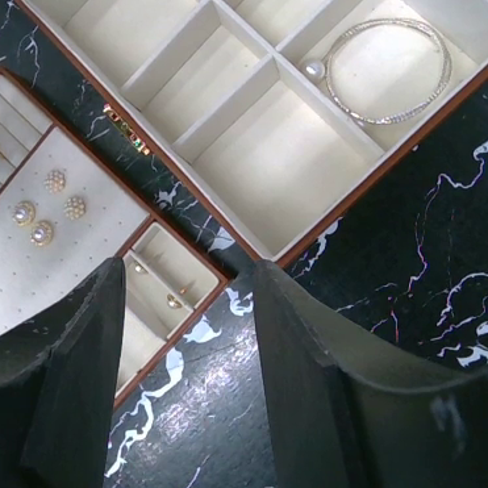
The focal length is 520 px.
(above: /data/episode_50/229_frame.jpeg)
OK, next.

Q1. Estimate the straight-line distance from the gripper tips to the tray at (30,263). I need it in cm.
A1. Around 21.0 cm to the tray at (30,263).

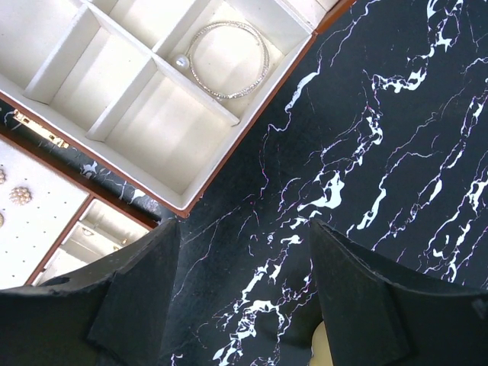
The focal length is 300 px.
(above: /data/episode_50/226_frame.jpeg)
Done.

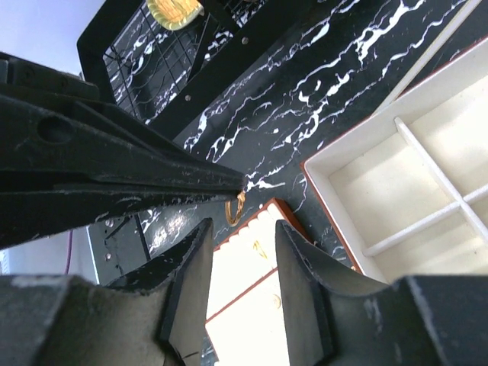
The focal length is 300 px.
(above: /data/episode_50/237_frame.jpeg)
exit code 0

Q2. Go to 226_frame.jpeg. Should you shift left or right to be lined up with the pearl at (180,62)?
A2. Confirmed: left.

